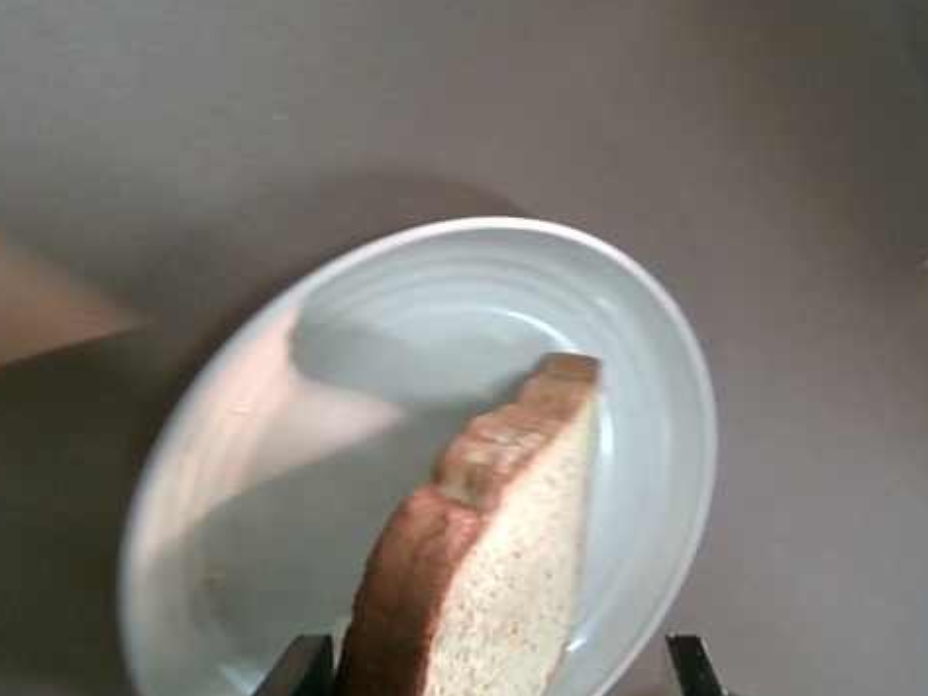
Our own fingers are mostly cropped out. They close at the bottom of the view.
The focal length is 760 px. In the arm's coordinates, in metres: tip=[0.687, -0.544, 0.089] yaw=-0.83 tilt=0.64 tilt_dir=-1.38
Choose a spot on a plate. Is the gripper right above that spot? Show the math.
Plate: at (324, 410)
Where the gripper would land: (490, 656)
Gap right in the picture ≈ -0.005 m
Gap up in the picture ≈ 0.027 m
Picture right, in the arm's axes = (cos(yaw), sin(yaw)) = (cos(-0.83), sin(-0.83)) = (0.675, -0.738)
Picture up, in the arm's axes = (-sin(yaw), cos(yaw)) = (0.738, 0.675)
Move = gap right · picture right + gap up · picture up = -0.005 · (0.675, -0.738) + 0.027 · (0.738, 0.675) = (0.017, 0.022) m
Target = tip + move = (0.687, -0.544) + (0.017, 0.022) = (0.704, -0.522) m
Length of the move = √(0.017² + 0.022²) = 0.028 m
Lined up (within 0.02 m)? 0.028 ≥ 0.02, so no
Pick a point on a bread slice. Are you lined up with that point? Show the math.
Bread slice: at (467, 596)
Where the gripper would land: (490, 656)
Gap right in the picture ≈ -0.006 m
Gap up in the picture ≈ 0.022 m
Picture right, in the arm's axes = (cos(yaw), sin(yaw)) = (cos(-0.83), sin(-0.83)) = (0.675, -0.738)
Picture up, in the arm's axes = (-sin(yaw), cos(yaw)) = (0.738, 0.675)
Move = gap right · picture right + gap up · picture up = -0.006 · (0.675, -0.738) + 0.022 · (0.738, 0.675) = (0.012, 0.019) m
Target = tip + move = (0.687, -0.544) + (0.012, 0.019) = (0.699, -0.525) m
Length of the move = √(0.012² + 0.019²) = 0.022 m
Lined up (within 0.02 m)? 0.022 ≥ 0.02, so no
